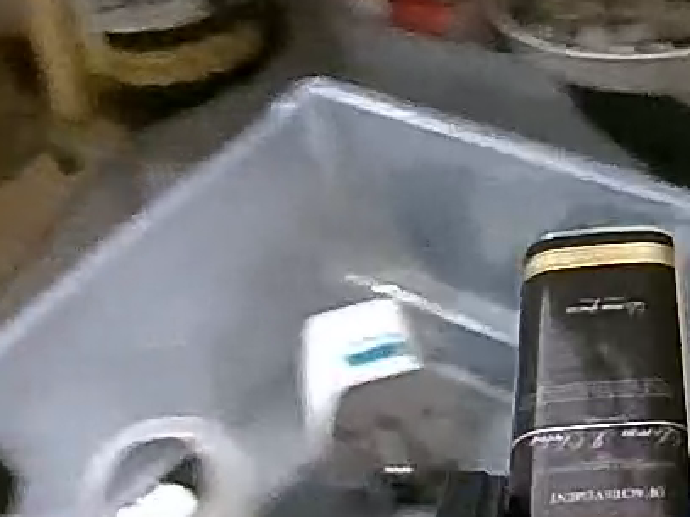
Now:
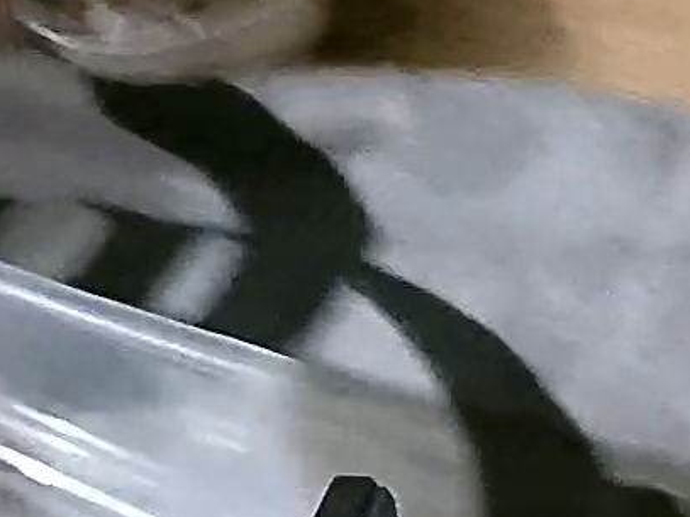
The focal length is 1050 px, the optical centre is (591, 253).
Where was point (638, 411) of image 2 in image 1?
out of view
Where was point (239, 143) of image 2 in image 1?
out of view
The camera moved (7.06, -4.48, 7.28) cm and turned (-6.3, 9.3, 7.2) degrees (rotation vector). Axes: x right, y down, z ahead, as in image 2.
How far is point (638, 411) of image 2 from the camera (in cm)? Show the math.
In image 1: out of view, so can't triangulate
Depth by eye ≈ 23.6 cm
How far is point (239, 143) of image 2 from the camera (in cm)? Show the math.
In image 1: out of view, so can't triangulate
Depth by eye ≈ 29.0 cm
